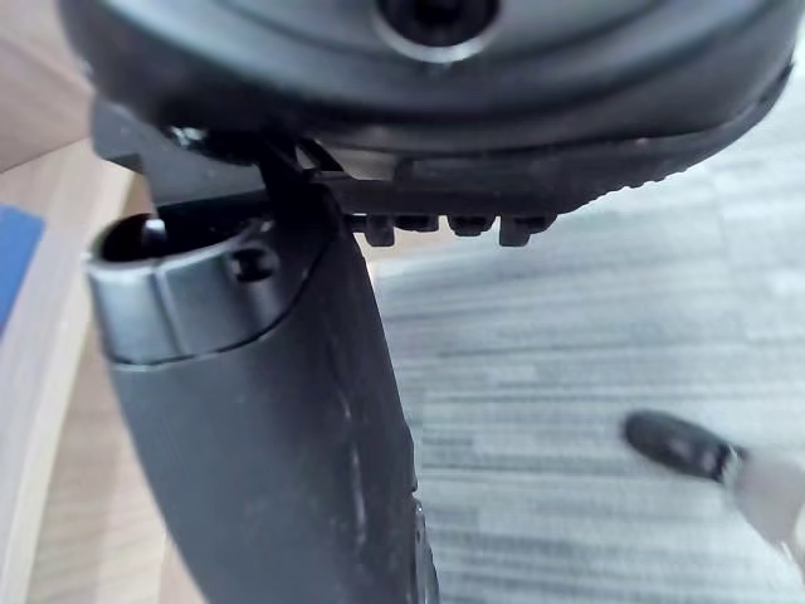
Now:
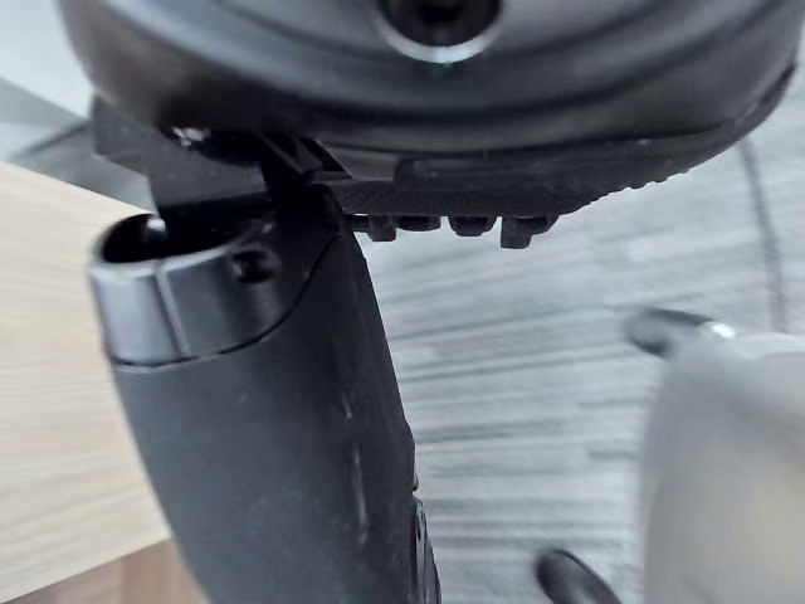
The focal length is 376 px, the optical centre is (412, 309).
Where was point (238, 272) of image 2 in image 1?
on the gripper
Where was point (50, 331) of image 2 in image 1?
hidden
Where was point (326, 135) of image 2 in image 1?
on the gripper
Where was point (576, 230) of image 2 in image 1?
[677, 237]
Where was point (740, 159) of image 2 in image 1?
out of view
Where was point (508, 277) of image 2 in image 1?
[596, 280]
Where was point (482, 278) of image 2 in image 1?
[565, 279]
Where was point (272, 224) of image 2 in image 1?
on the gripper
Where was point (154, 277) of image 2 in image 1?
on the gripper
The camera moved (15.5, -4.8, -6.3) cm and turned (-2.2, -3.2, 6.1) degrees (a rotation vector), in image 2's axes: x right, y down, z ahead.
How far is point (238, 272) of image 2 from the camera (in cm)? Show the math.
Match in image 1: it moves with the camera, so can't triangulate
Depth by eye ~ 4.6 cm
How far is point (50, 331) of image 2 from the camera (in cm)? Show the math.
Match in image 1: hidden, so can't triangulate
Depth by eye ~ 40.9 cm
